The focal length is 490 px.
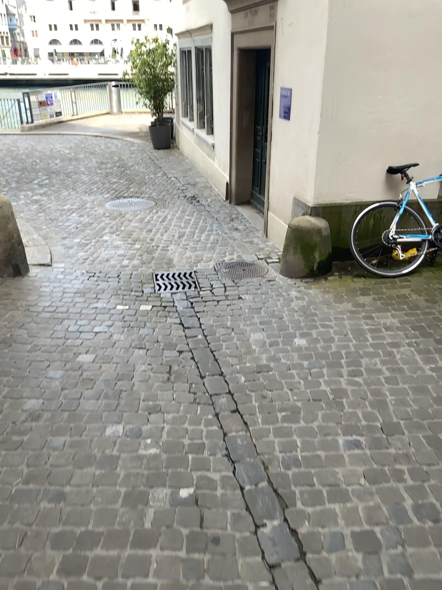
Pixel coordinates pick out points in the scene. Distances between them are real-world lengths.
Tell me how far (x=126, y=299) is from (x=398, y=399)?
225 cm

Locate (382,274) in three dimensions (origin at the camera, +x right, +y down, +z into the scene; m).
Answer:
(1.37, -0.12, 4.14)

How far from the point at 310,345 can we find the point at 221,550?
1.63m

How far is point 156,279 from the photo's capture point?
4402 millimetres

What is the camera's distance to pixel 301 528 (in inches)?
71.9

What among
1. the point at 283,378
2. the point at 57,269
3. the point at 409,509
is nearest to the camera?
the point at 409,509

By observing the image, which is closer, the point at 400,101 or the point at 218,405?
the point at 218,405

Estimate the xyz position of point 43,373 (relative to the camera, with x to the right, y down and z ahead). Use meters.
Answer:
(-1.02, 0.49, 2.85)

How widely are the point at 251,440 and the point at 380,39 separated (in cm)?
329

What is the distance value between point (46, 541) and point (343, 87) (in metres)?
3.75

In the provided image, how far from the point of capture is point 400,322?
3.39 metres

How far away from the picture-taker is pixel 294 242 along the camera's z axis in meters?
4.29

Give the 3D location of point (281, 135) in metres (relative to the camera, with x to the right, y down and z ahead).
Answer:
(0.60, -1.51, 4.86)

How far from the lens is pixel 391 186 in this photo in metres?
4.41

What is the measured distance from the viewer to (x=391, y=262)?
172 inches

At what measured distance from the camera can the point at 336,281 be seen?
4.18m

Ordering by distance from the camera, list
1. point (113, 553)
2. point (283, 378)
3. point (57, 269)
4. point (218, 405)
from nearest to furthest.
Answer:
point (113, 553), point (218, 405), point (283, 378), point (57, 269)

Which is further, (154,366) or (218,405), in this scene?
(154,366)

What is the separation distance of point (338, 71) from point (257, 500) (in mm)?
3344

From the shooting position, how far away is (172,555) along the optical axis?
66.9 inches

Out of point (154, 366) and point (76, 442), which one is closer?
point (76, 442)

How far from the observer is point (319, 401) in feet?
8.46

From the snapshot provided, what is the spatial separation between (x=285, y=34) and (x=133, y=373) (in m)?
3.38
